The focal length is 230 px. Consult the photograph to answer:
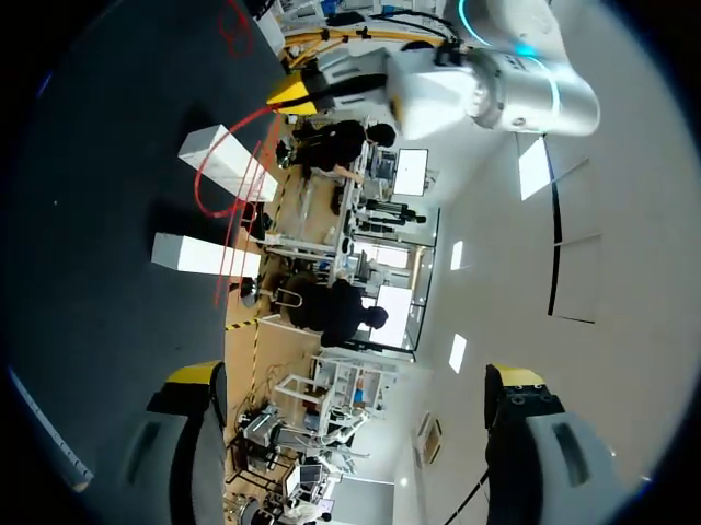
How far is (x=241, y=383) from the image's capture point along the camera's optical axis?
76.33 inches

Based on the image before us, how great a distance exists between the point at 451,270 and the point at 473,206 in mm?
1584

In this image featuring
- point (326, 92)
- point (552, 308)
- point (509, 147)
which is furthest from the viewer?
point (509, 147)

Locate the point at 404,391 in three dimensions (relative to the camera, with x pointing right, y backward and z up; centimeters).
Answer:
(104.7, -442.4, -267.3)

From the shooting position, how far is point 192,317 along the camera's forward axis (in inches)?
18.58

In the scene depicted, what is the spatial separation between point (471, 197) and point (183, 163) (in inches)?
192.26

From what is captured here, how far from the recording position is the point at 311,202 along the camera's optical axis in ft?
10.392

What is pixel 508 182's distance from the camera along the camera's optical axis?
2.535 metres

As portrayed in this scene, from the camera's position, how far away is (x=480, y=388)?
2.318 metres

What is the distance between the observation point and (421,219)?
432.7cm

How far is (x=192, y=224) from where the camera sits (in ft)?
1.428

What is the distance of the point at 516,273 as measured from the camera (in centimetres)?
218.8

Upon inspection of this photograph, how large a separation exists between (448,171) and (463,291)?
234.9 centimetres

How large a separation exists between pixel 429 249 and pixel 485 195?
8.128ft

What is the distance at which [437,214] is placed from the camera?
572.1 cm

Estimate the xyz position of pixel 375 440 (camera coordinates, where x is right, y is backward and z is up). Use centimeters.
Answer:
(43.9, -430.0, -404.8)

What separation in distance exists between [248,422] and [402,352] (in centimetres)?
469.9

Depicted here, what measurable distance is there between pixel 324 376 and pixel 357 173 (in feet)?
13.640

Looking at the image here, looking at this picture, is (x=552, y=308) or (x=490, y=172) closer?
(x=552, y=308)

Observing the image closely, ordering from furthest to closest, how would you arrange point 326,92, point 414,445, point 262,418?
point 414,445 > point 262,418 > point 326,92

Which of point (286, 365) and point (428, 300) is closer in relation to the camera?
point (286, 365)

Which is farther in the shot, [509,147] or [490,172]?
[490,172]

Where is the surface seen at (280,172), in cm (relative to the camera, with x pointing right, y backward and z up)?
(-77.2, -213.3, 97.9)
